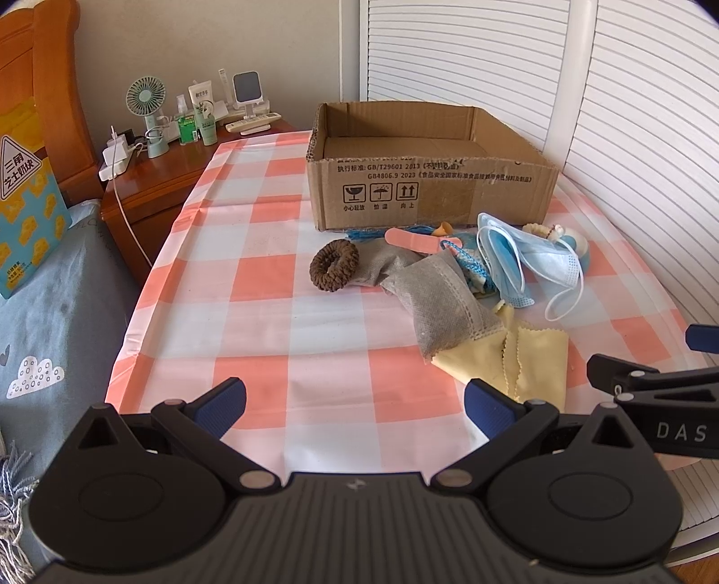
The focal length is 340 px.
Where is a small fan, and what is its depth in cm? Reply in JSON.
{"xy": [146, 94], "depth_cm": 56.0}
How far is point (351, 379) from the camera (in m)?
0.218
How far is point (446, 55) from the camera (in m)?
0.614
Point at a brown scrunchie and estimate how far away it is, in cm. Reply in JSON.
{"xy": [333, 266], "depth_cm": 25.9}
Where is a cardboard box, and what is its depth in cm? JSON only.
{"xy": [383, 163], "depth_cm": 27.0}
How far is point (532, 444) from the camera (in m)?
0.071
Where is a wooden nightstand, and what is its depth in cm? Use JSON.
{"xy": [153, 189], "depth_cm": 54.7}
